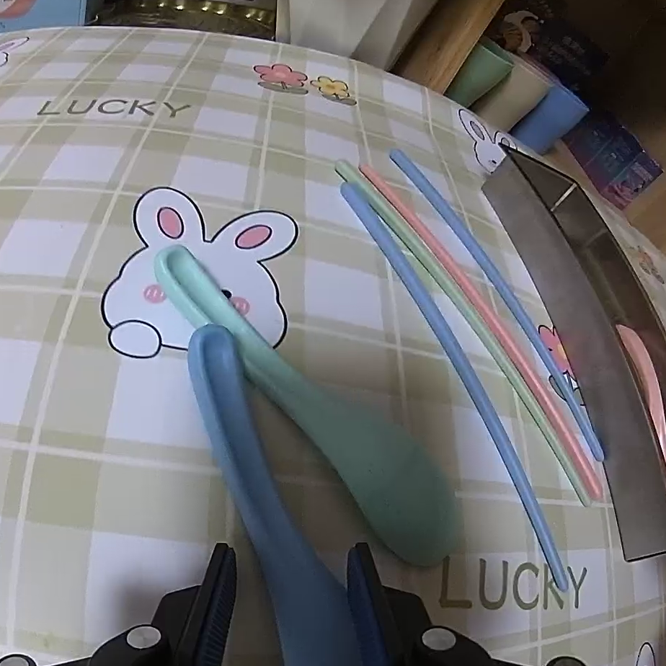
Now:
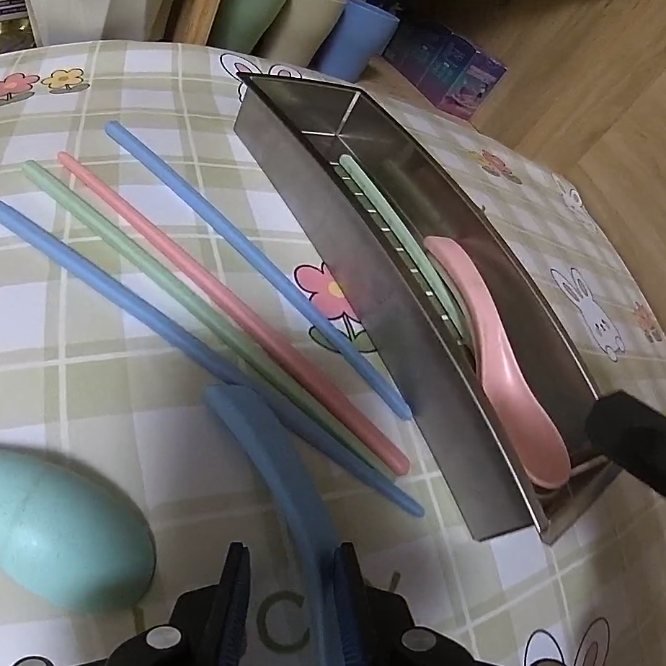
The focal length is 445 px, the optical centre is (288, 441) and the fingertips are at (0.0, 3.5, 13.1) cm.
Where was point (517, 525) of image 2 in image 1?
[659, 551]
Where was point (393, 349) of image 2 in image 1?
[597, 407]
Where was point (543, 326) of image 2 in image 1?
out of view
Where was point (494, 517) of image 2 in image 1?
[646, 543]
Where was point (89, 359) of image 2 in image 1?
[419, 353]
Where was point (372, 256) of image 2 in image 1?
[602, 336]
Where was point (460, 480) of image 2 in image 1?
[629, 512]
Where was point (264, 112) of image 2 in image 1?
[524, 190]
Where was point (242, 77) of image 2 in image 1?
[506, 150]
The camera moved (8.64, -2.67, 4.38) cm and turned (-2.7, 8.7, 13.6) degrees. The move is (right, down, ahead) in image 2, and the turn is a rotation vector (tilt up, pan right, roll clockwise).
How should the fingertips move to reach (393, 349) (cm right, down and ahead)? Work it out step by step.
Same point in image 1: (597, 407)
Lens distortion: too large to triangulate
Depth by eye: about 17.7 cm
Right of the camera: about 4.3 cm
Down from the camera: about -3.8 cm
Offset = (right, down, depth) - fingertips = (4.3, -3.8, 17.7) - (0.0, 3.5, 13.1) = (4.3, -7.3, 4.6) cm
Would the fingertips close on that exact spot? no
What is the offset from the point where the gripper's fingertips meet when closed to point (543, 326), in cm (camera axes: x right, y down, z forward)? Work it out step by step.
Same point in image 1: out of view, so can't triangulate
Depth by eye: about 19.0 cm
Right of the camera: about 12.7 cm
Down from the camera: about -5.7 cm
Offset = (right, down, depth) - fingertips = (12.7, -5.7, 19.0) - (0.0, 3.5, 13.1) = (12.7, -9.2, 5.9) cm
Would the fingertips close on that exact spot? no
